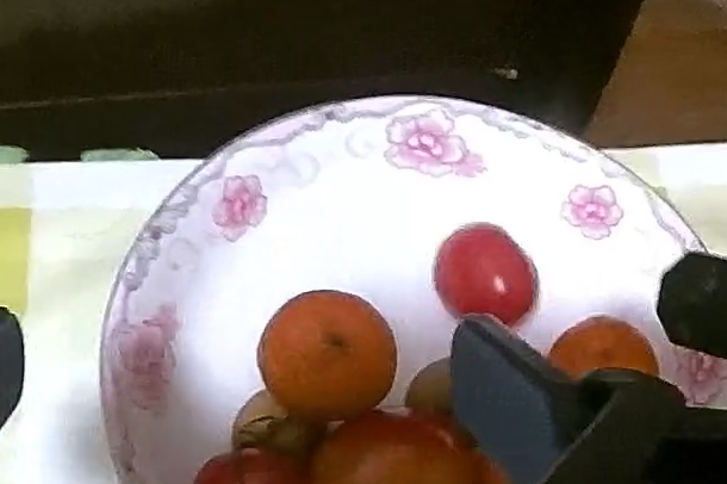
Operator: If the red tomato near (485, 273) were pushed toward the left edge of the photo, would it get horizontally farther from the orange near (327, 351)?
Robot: no
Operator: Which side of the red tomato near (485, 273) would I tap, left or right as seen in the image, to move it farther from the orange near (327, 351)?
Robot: left
